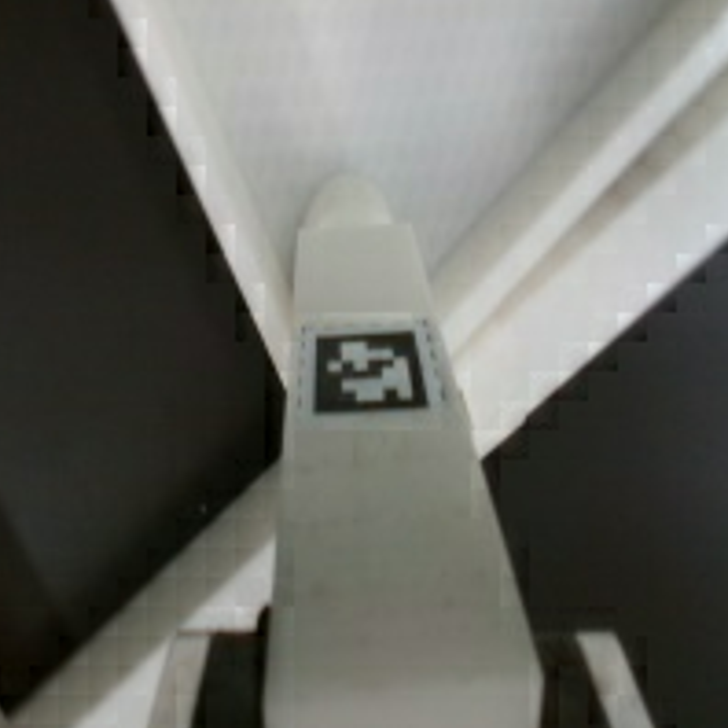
the panel at (494, 90) distance from lens:
18.6 cm.
pixel (689, 391) z-depth:
22.1 cm.
depth reading for pixel (167, 193):
18.8 cm.
farther item, pixel (604, 288) vs pixel (568, 560):
Pixel (568, 560).
depth at pixel (156, 207):
18.8 cm.
